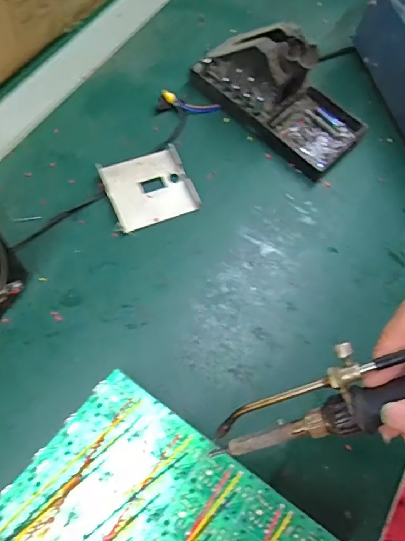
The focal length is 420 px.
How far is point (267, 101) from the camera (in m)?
0.35
